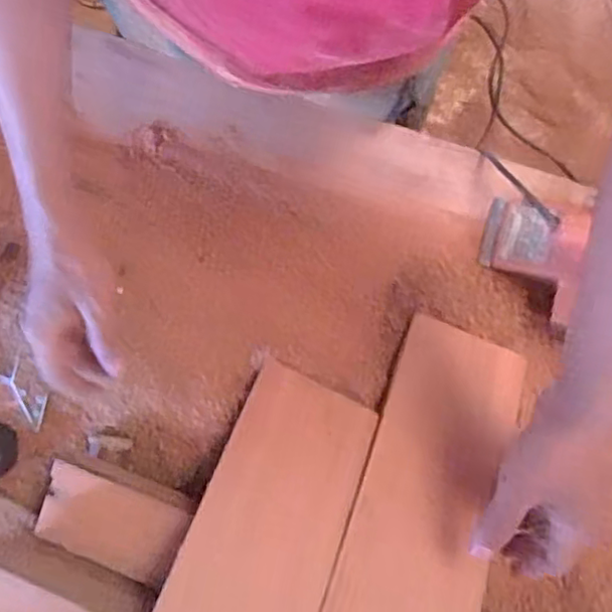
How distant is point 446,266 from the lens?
718 millimetres

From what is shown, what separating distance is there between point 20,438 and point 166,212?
276 millimetres

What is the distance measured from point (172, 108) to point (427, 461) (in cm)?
45.2

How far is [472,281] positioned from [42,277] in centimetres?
45.3

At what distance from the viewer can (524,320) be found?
0.71 metres

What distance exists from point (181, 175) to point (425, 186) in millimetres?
272

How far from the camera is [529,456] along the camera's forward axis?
0.48 m

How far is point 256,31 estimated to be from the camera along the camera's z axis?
0.39m

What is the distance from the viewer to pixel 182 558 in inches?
20.00

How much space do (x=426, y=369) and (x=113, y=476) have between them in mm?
307

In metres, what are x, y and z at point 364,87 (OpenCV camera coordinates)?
(0.048, -0.203, 0.580)

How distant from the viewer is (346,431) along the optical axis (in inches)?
23.09

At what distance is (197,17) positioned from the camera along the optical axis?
40.0 cm

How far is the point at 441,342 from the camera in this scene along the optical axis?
0.66 metres

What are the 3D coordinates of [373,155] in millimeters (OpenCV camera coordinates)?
(68, -174, 726)

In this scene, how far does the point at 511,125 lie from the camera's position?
1.58 metres

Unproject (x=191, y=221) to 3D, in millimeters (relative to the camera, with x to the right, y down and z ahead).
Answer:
(-131, -95, 680)

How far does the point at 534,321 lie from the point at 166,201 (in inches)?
16.05
